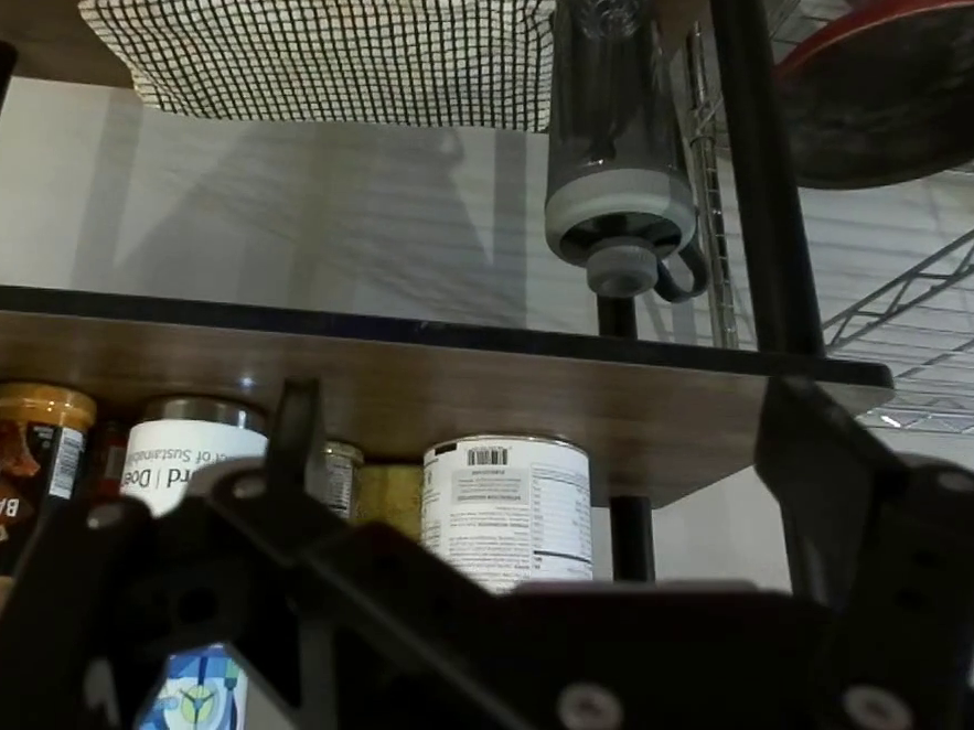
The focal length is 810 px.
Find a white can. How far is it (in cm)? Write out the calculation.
Pixel: (506, 510)
Edges: (422, 516), (590, 510)
Apparent span = √((590 - 422)² + (516 - 510)²) = 168 px
Physical span ≈ 9.7 cm
Distance = focal length · physical span / apparent span = 810 · 9.7 / 168 = 46.8 cm
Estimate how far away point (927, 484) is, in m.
0.117
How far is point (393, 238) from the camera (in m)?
0.840
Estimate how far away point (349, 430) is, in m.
0.477
